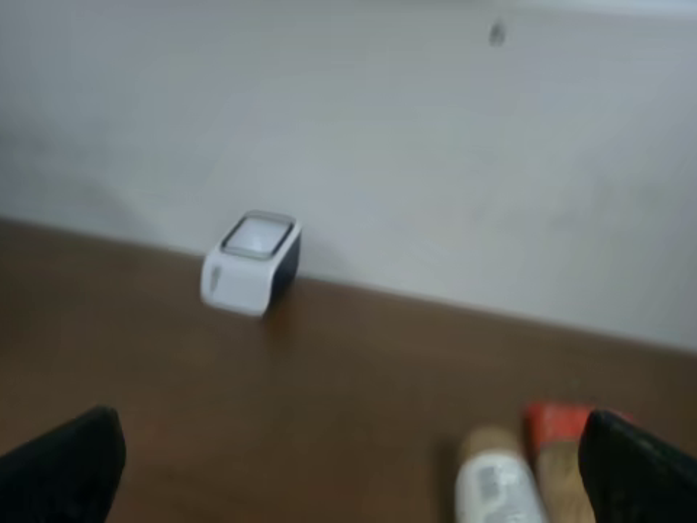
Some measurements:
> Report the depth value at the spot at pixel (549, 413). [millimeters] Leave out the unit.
390
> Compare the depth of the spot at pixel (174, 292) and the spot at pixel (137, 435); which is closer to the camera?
spot at pixel (137, 435)
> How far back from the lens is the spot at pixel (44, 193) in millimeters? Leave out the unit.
758
